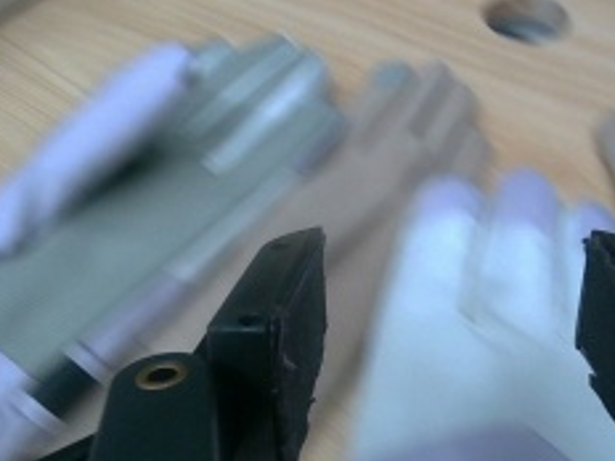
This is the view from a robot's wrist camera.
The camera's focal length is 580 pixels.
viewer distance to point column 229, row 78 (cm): 28
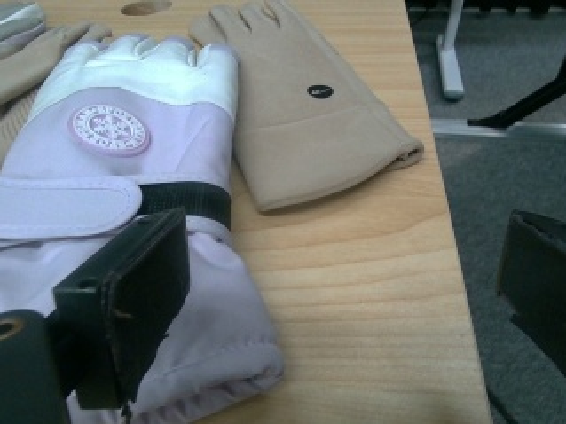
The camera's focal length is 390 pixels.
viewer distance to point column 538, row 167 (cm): 105
